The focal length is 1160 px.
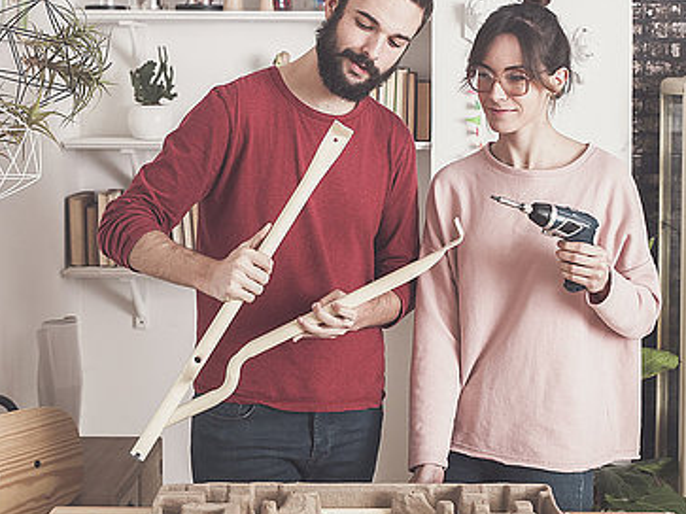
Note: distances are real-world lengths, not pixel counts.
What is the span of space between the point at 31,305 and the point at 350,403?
160cm

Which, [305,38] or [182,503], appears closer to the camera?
[182,503]

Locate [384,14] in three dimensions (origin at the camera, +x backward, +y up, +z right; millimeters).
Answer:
(-2163, 454, 78)

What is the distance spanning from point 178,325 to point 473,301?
7.35 ft

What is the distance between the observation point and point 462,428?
2.11 m

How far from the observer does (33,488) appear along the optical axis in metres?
2.57

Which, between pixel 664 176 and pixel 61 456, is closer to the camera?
pixel 61 456

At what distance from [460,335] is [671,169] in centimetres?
214

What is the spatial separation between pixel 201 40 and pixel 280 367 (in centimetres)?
214

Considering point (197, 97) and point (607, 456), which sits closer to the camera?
point (607, 456)

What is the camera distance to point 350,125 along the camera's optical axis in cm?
227

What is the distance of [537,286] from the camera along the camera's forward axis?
2049 mm

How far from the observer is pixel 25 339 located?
3.40 metres

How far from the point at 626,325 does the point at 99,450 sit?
188cm

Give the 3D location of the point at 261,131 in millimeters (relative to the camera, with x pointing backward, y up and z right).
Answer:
(-2233, 243, -157)

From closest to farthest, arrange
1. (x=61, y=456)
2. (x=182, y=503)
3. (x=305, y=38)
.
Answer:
(x=182, y=503) < (x=61, y=456) < (x=305, y=38)

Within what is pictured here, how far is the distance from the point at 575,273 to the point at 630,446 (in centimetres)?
42

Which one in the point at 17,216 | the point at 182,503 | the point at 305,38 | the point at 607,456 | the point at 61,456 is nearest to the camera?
the point at 182,503

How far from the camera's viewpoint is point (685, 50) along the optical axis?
13.7ft

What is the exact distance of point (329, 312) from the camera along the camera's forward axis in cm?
197

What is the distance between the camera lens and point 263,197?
7.37 ft

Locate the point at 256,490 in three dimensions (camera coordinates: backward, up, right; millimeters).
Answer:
(-1801, -364, -136)

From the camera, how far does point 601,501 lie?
3.68 metres
